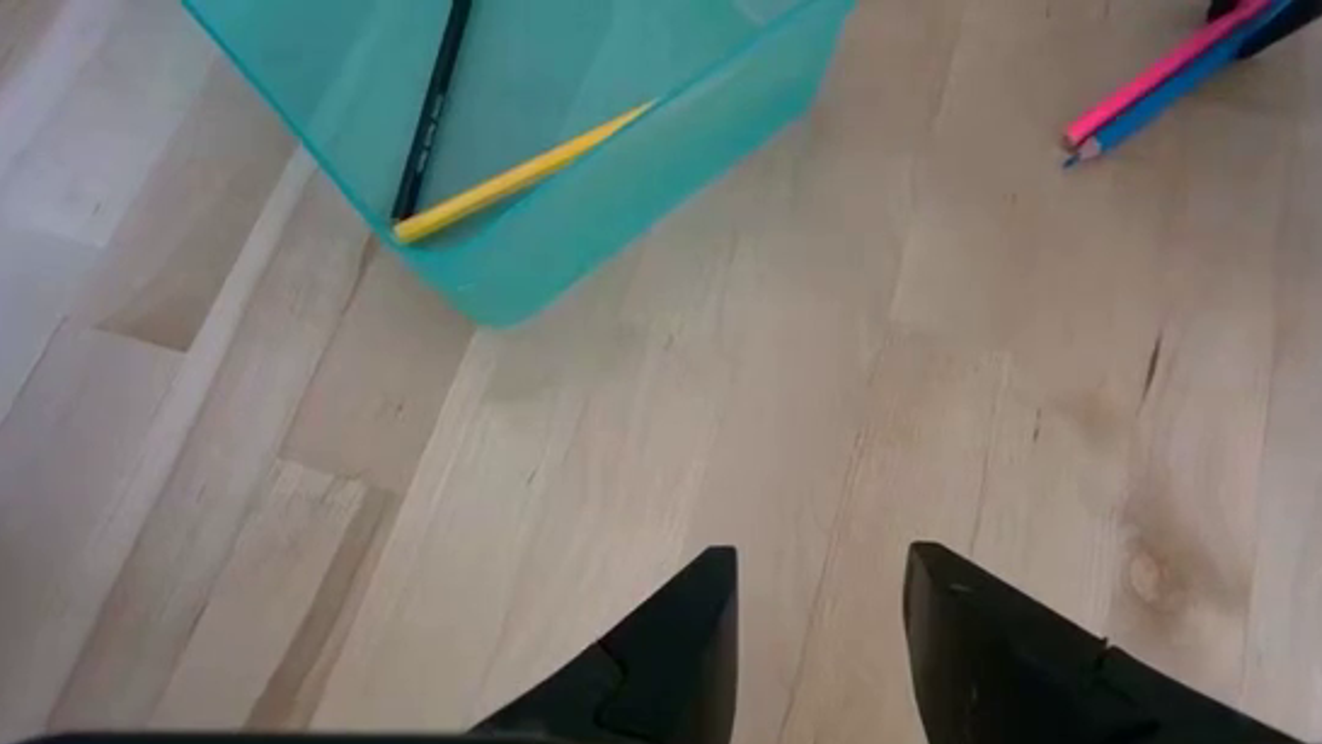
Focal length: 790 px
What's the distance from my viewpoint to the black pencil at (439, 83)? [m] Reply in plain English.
The distance from the camera to the black pencil at (439, 83) comes out to 0.309 metres.
